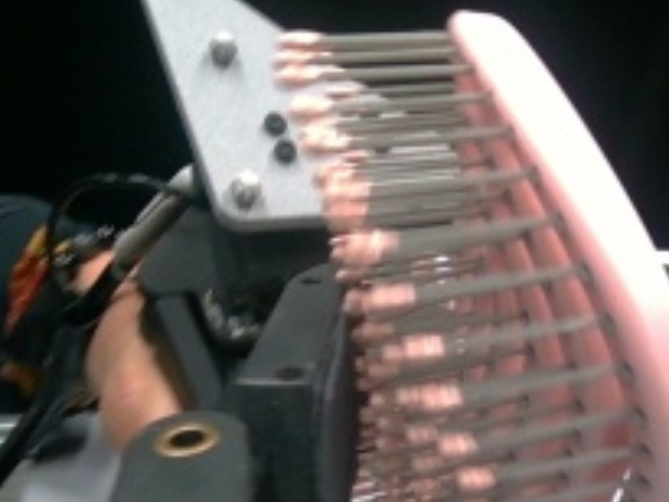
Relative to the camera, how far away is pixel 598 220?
0.232 feet

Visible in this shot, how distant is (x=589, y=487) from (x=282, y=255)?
10.6cm

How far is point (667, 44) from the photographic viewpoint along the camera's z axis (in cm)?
120.0

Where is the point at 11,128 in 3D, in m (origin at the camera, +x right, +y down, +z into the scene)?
(-0.493, -0.188, 1.181)

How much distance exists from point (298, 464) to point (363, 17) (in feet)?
3.723

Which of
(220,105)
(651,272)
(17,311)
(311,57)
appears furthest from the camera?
(17,311)

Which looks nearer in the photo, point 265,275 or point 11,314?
point 265,275

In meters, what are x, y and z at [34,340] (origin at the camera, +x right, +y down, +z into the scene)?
(-0.115, 0.035, 0.292)

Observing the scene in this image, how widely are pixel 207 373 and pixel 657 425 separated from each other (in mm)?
125

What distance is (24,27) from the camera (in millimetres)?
1117

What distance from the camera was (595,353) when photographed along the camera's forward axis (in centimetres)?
7.2

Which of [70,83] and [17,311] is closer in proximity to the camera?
[17,311]

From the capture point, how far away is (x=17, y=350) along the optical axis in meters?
0.297

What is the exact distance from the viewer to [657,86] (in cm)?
123.3

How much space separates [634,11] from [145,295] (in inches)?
47.65

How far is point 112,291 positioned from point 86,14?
0.989 m

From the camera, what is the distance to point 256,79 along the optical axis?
0.161 m

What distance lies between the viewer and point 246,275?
0.172 meters

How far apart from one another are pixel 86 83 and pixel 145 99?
8.7cm

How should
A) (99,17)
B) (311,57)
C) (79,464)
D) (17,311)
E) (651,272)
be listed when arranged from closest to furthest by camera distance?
(651,272), (311,57), (17,311), (79,464), (99,17)

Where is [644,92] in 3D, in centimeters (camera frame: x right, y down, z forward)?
(56.7, -29.1, 123.7)

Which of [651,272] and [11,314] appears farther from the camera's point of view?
[11,314]

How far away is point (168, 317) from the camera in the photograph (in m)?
0.184
